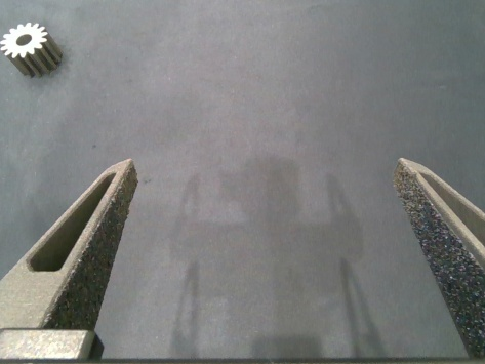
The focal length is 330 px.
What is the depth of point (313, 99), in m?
0.281
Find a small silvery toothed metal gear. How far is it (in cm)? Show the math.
Location: (30, 49)
Edge pixels: (15, 66), (47, 34)
Apparent size = sqrt((47 - 15)^2 + (66 - 34)^2) = 45 px
Actual size ≈ 4.1 cm
Distance from the camera = focal length * actual size / apparent size = 330 * 4.1 / 45 = 30.1 cm
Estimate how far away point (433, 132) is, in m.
0.262
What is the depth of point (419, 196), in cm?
10.6
